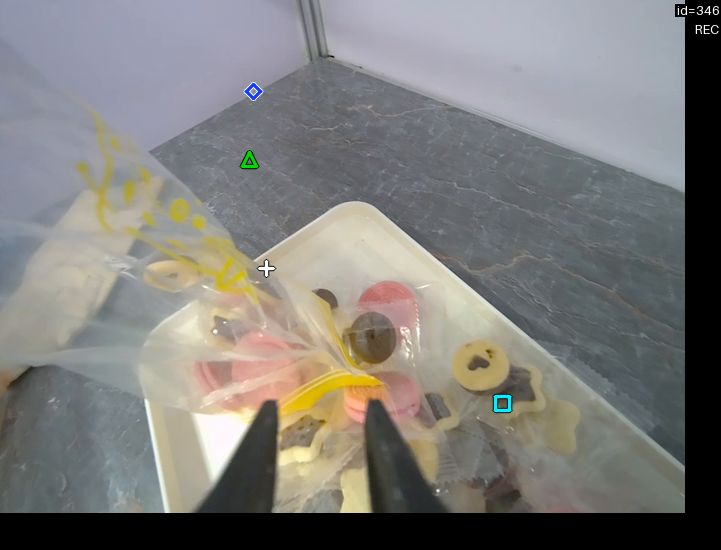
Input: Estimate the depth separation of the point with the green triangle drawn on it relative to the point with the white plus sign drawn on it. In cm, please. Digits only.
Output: 13.4
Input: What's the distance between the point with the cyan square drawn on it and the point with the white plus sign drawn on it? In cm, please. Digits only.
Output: 19.5
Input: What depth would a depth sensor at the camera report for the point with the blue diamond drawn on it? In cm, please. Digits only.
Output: 54.7
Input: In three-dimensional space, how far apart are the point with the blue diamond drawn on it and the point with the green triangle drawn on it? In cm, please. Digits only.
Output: 22.2
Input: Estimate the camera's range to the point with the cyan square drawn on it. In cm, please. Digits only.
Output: 16.8
